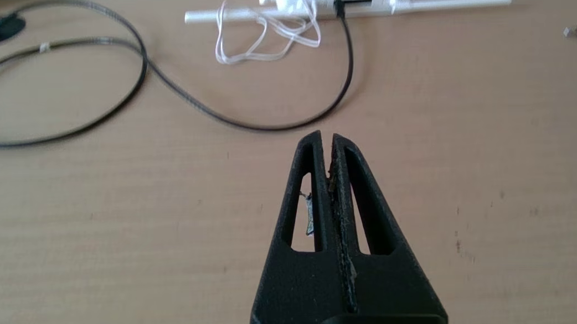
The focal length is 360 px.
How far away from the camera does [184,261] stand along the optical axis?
0.31 metres

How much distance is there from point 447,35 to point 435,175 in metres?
0.23

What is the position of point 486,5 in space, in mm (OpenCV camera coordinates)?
(280, -221, 503)

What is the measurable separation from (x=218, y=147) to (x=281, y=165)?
70 millimetres

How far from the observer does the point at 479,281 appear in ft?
0.92

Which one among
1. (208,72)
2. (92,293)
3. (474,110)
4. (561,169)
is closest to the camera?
(92,293)

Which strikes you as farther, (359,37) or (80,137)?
(359,37)

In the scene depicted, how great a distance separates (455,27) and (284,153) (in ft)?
1.00

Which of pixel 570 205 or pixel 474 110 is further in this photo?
pixel 474 110

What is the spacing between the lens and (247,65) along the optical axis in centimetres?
45.5

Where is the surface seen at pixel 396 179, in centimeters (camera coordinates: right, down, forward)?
(10.1, 1.7, 33.6)

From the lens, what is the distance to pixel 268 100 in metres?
0.41

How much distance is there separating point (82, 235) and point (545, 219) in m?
0.41

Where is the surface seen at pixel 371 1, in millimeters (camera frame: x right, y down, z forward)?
(113, -217, 489)

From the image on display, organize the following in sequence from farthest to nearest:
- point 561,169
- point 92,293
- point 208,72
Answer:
point 208,72
point 561,169
point 92,293

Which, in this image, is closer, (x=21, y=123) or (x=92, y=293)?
(x=92, y=293)

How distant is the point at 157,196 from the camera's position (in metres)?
0.34

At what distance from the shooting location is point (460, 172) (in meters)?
0.34

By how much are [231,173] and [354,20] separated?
0.29m

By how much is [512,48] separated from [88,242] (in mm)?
518

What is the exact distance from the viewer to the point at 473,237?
0.987ft

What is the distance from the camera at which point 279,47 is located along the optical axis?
18.63 inches

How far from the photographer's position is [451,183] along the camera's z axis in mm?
332
